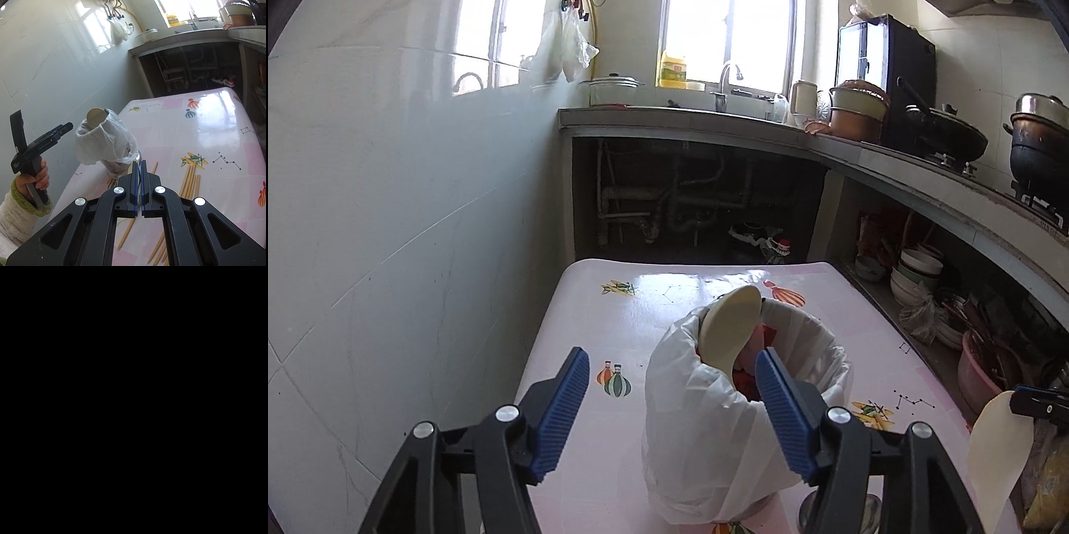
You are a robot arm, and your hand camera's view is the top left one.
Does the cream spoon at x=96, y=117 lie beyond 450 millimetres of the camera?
no
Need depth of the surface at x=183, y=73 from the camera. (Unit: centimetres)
138.0 centimetres
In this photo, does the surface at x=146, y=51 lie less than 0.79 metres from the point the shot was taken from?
no
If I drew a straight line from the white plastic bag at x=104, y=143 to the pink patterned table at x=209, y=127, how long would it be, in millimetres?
301 millimetres
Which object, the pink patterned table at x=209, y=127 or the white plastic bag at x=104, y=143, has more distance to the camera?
the pink patterned table
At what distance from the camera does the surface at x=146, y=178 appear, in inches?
3.7 inches
